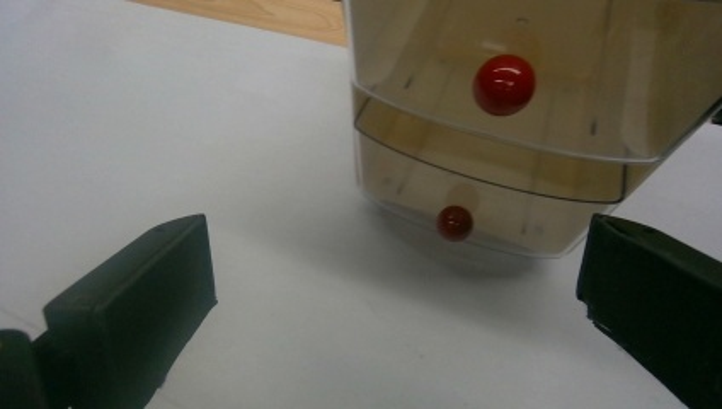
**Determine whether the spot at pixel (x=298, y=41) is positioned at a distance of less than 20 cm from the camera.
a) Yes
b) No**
b

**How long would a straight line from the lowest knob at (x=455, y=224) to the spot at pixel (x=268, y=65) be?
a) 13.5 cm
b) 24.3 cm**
b

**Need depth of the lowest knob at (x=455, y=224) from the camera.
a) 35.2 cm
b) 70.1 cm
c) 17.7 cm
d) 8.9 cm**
c

